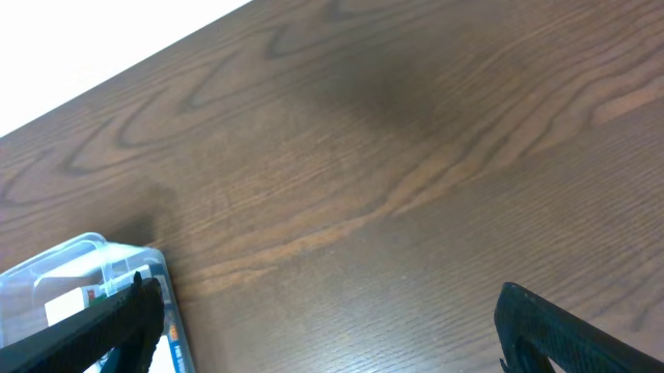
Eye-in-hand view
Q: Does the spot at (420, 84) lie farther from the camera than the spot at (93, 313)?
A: Yes
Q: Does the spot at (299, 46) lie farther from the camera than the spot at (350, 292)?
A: Yes
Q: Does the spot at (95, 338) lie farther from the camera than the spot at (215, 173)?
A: No
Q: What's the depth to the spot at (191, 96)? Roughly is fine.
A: Around 45 cm
